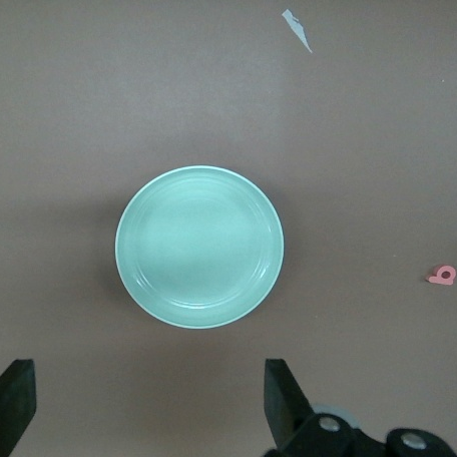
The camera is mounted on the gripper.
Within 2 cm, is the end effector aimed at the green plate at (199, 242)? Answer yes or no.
no
